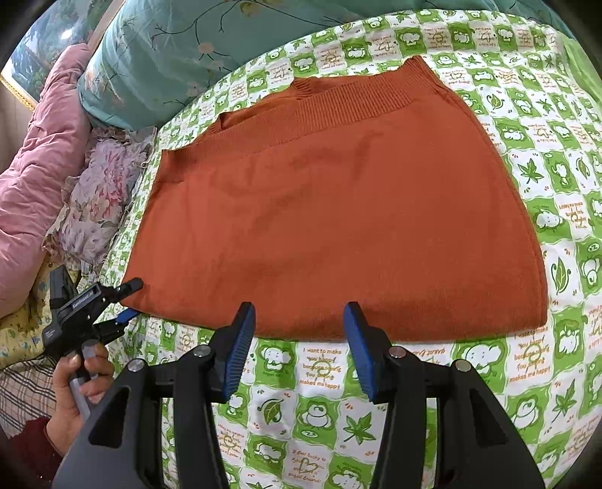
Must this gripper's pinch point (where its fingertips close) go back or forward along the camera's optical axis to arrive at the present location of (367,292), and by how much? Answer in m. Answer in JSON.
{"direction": "forward", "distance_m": 0.030}

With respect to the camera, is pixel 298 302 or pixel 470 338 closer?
pixel 470 338

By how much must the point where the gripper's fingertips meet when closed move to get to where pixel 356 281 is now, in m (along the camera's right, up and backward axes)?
(0.041, 0.013, -0.037)

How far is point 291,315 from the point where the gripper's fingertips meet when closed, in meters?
0.053

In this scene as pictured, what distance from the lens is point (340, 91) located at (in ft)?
0.734

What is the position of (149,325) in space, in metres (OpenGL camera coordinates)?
(-0.217, -0.111, -0.274)

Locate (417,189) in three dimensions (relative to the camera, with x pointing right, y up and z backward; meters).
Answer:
(0.095, 0.048, -0.164)

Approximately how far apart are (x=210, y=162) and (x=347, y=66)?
0.806 feet

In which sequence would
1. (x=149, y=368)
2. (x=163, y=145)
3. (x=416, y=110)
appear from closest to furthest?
(x=149, y=368), (x=416, y=110), (x=163, y=145)

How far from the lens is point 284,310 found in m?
0.184

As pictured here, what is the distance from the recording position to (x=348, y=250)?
178 millimetres

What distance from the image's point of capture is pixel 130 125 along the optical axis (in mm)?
438

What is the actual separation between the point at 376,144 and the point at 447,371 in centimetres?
19.3

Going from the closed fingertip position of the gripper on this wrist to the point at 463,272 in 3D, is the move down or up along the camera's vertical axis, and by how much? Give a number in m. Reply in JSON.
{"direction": "up", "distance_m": 0.021}

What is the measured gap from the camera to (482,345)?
0.337 feet

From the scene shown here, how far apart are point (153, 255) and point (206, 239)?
0.116 m

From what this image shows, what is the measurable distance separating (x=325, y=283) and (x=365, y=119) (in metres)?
0.173

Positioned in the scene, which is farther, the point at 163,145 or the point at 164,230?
the point at 163,145

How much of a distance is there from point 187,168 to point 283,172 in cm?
19.6

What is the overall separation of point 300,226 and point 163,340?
229 mm

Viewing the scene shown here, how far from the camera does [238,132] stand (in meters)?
0.291

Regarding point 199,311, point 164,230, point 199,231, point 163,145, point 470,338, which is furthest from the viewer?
point 163,145

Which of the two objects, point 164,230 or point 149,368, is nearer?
point 149,368

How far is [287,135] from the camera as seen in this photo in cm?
25.3

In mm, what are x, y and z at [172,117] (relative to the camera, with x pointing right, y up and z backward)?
(-301, 315, -428)

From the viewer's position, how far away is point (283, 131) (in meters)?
0.258

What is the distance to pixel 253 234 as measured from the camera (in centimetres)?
23.0
